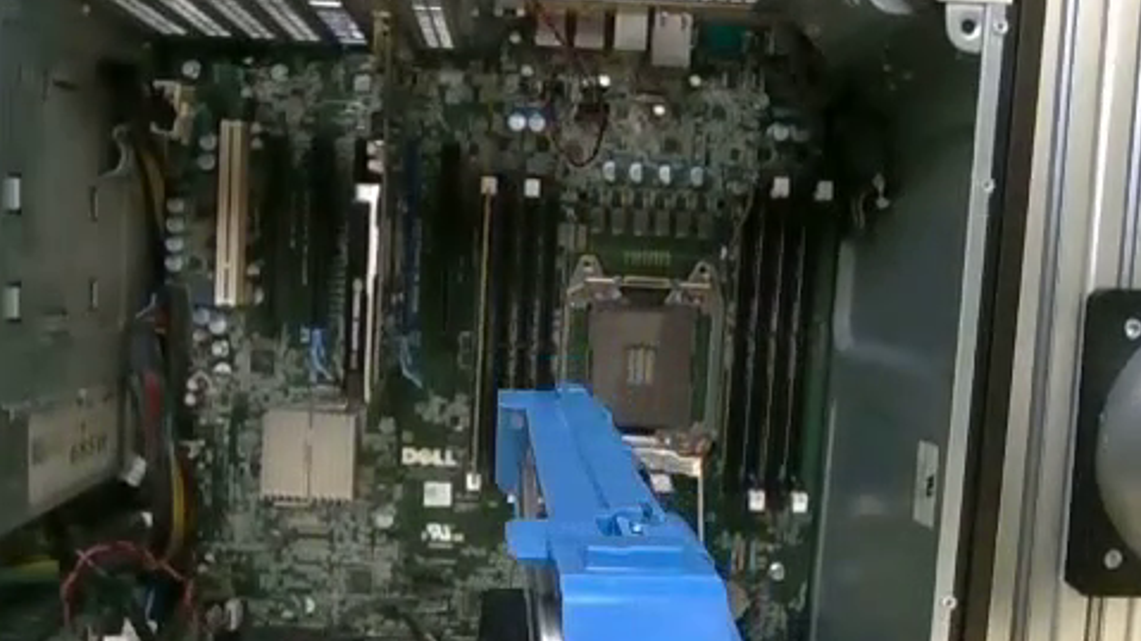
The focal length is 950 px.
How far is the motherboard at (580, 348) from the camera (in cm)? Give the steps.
Real span ≈ 31.1 cm
Opposite edges: (185, 360), (823, 342)
Apparent span = √((823 − 185)² + (360 − 342)²) = 638 px
Depth = focal length × real span / apparent span = 950 × 31.1 / 638 = 46.3 cm
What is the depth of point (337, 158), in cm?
45.1
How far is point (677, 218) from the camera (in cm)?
45.4
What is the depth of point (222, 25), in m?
0.41
